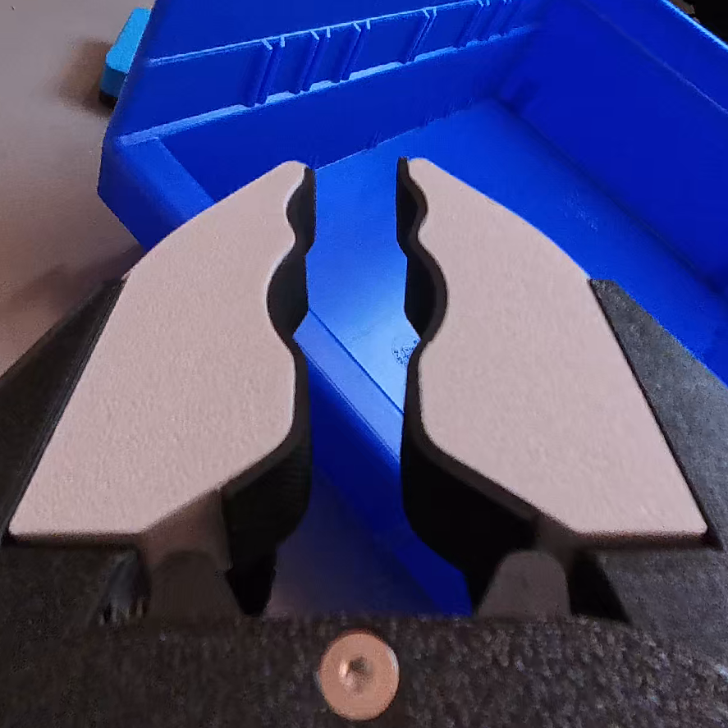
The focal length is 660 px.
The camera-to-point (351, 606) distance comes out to 8.2 in.
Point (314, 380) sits 6.8 in from the camera.
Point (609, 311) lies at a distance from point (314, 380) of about 3.8 in.
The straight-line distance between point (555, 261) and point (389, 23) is 7.3 in.
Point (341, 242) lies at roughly 10.8 in from the camera.
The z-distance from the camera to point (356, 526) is 8.7 in.
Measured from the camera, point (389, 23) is 9.4 in away.
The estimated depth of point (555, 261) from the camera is 3.9 in.
